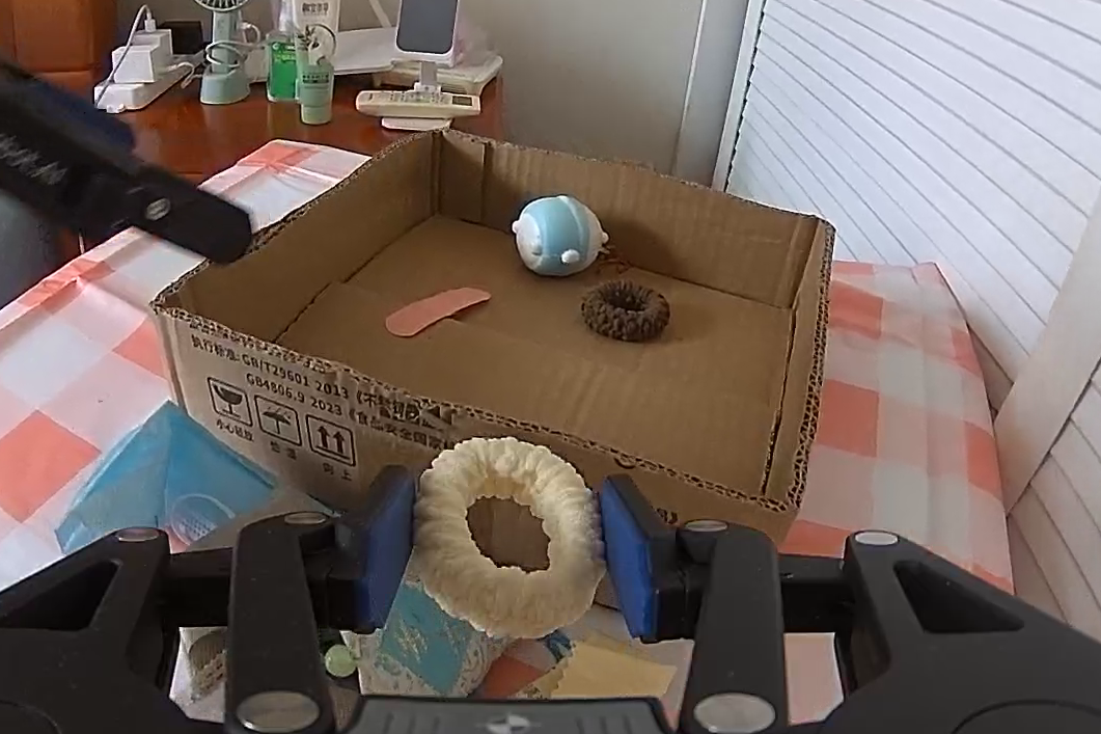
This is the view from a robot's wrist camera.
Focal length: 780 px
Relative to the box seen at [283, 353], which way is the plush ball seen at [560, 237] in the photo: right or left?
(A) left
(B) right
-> (B) right
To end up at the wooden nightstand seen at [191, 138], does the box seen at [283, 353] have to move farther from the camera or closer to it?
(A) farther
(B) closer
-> (A) farther
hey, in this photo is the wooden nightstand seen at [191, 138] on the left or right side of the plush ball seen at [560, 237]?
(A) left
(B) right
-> (A) left
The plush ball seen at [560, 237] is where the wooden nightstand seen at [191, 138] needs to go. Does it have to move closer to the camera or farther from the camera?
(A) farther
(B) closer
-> (B) closer
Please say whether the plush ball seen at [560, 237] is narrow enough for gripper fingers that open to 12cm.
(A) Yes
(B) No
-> (A) Yes
